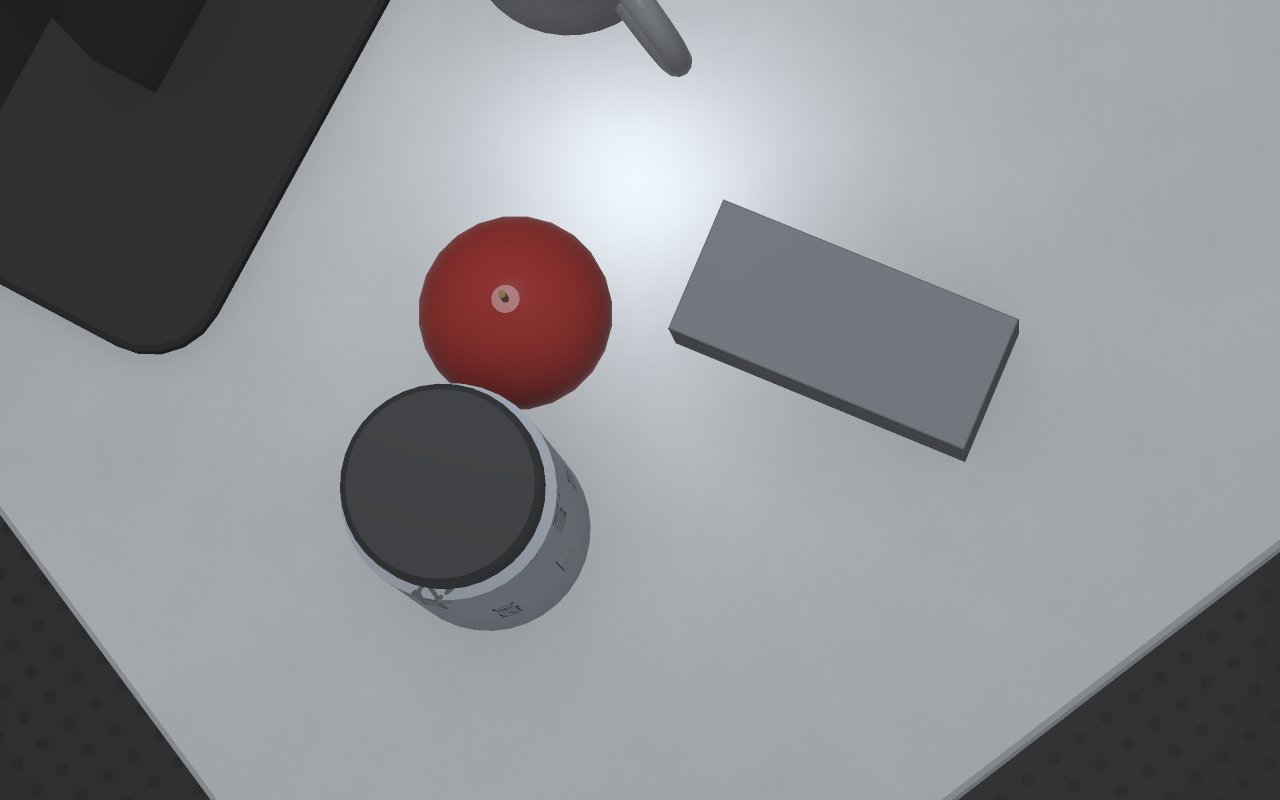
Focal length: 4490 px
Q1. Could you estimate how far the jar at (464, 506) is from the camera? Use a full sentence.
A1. The camera's distance to the jar at (464, 506) comes out to 1.38 m.

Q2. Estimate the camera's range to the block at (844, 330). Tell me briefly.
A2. The block at (844, 330) is at a depth of 1.48 m.

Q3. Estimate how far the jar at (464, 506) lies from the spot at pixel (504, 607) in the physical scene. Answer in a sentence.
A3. The vector from the spot at pixel (504, 607) to the jar at (464, 506) has a length of 0.07 m.

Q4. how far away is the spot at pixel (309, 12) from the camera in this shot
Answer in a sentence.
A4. The estimated depth of the spot at pixel (309, 12) from the camera is 1.54 m.

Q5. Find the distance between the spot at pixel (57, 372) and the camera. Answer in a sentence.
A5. The camera is separated from the spot at pixel (57, 372) by 1.54 m.

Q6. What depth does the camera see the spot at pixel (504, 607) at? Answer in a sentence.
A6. From where the picture was taken, the spot at pixel (504, 607) is about 1.45 m away.

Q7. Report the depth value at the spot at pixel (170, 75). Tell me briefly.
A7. The depth of the spot at pixel (170, 75) is 1.54 m.

